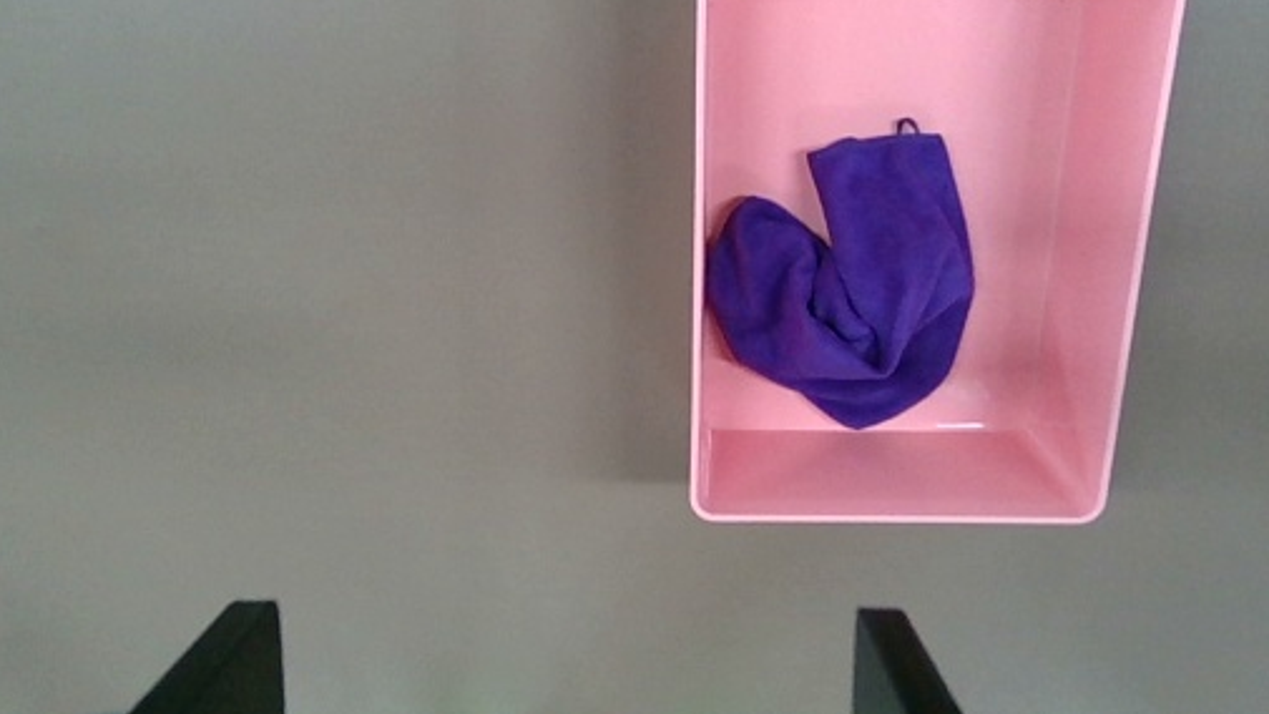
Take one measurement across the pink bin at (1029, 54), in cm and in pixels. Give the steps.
Real size ≈ 25.8 cm
Opposite edges: (694, 229), (1144, 235)
Apparent size = sqrt((1144 - 694)^2 + (235 - 229)^2) = 450 px
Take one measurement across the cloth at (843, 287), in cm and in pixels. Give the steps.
Real size ≈ 16.0 cm
Opposite edges: (726, 338), (966, 235)
Apparent size = sqrt((966 - 726)^2 + (338 - 235)^2) = 261 px
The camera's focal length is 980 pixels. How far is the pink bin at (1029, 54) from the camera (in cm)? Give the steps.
Depth = focal length * real size / apparent size = 980 * 25.8 / 450 = 56.2 cm
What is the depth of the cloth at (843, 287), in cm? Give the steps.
Depth = focal length * real size / apparent size = 980 * 16.0 / 261 = 60.1 cm
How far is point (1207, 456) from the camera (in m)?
0.658
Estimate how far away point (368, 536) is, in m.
0.694
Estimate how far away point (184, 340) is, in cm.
65.2
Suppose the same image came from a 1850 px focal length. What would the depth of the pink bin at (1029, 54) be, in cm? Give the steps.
Depth = focal length * real size / apparent size = 1850 * 25.8 / 450 = 106.1 cm
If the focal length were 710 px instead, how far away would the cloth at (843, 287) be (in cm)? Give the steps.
Depth = focal length * real size / apparent size = 710 * 16.0 / 261 = 43.5 cm
